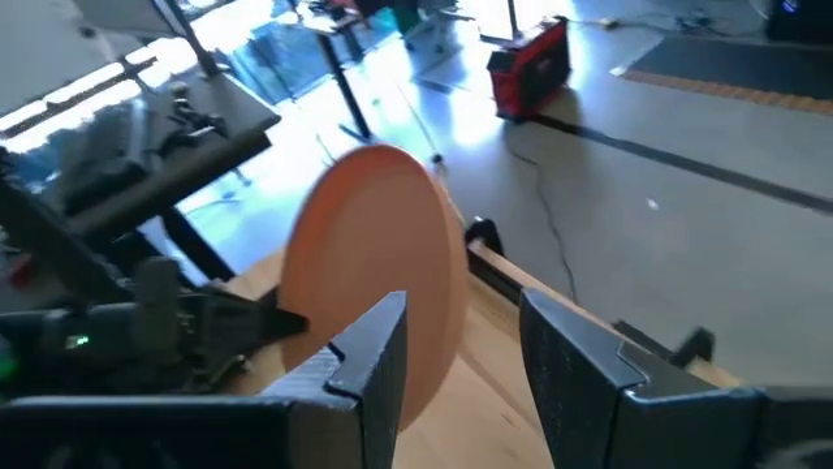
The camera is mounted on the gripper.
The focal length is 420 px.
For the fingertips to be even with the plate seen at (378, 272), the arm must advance 170 millimetres.
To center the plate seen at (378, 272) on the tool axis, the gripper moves 43 millimetres left and 72 millimetres down.
